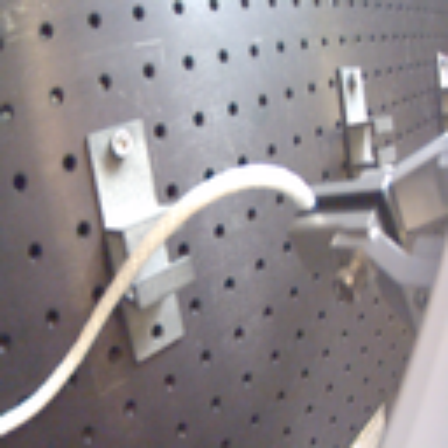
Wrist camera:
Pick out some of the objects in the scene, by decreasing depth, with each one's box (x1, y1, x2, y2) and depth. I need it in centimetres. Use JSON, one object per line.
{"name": "silver metal bracket", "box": [336, 66, 396, 178], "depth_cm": 26.7}
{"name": "silver metal bracket", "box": [88, 119, 196, 360], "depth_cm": 17.1}
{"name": "metal screw", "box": [112, 130, 133, 158], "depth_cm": 16.8}

